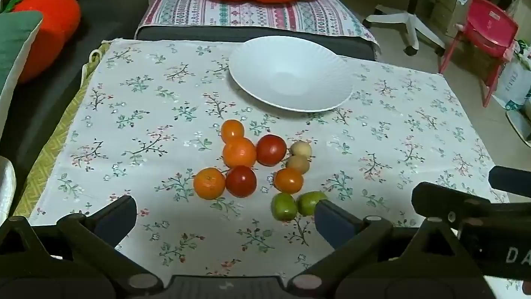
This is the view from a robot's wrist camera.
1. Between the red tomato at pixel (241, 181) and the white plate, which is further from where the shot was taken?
white plate
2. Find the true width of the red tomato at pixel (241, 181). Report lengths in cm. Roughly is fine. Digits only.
4
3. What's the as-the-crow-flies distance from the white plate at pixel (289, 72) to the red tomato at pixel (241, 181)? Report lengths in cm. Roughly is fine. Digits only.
26
